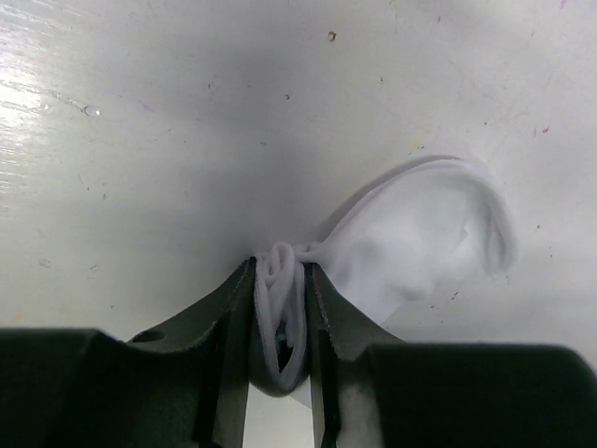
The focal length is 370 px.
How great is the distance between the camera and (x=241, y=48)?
0.350 ft

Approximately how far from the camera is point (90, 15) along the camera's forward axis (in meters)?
0.090

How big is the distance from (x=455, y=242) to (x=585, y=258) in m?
0.141

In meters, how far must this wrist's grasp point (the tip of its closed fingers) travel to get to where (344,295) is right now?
0.043

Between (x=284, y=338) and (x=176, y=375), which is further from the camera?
(x=284, y=338)

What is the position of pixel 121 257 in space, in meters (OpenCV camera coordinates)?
(-0.062, 0.011, 0.129)

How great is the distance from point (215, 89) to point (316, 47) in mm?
34

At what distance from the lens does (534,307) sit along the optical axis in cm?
27.0

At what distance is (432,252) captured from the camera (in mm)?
187

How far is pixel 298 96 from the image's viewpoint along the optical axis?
121mm

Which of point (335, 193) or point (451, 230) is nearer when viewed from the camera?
point (335, 193)

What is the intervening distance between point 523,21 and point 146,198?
0.152 metres

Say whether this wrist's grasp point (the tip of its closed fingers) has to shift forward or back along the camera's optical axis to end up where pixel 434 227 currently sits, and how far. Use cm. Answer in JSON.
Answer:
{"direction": "forward", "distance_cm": 2.8}

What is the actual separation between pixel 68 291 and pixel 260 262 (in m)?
0.070

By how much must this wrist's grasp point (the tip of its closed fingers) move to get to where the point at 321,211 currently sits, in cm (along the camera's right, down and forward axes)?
(1.6, -2.4, 0.1)

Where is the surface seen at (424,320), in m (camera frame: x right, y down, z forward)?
(0.079, 0.058, 0.224)

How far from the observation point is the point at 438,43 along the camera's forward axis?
5.06 inches

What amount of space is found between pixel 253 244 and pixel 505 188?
13.2cm

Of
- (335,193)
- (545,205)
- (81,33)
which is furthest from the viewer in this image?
(545,205)

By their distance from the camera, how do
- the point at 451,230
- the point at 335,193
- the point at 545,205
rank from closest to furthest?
the point at 335,193
the point at 451,230
the point at 545,205

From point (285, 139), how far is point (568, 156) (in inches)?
6.24

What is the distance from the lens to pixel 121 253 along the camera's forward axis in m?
0.128

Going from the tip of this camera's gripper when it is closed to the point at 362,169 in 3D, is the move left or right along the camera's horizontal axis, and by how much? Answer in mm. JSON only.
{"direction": "right", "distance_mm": 32}

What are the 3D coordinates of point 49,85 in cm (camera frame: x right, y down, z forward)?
(-6.5, -3.7, 9.5)

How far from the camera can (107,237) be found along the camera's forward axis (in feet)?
0.404

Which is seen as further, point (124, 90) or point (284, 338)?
point (284, 338)

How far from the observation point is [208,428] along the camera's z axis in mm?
71
